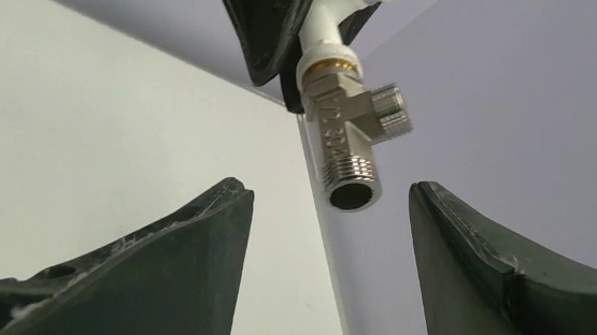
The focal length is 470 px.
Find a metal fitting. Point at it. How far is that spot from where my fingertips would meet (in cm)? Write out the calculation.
Where the fingertips would meet: at (329, 186), depth ≈ 14.9 cm
Metal fitting: at (358, 115), depth ≈ 16.8 cm
Ahead = object depth - fingertip depth = 16.8 - 14.9 = 1.9 cm
Right of the fingertips ≈ 1.0 cm
Down from the fingertips ≈ -2.3 cm
Straight-line distance = sqrt(ahead^2 + right^2 + down^2) = sqrt(1.9^2 + 1.0^2 + (-2.3)^2) = 3.1 cm
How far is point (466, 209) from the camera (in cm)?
11.1
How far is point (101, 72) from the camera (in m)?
0.696
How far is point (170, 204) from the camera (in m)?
0.672
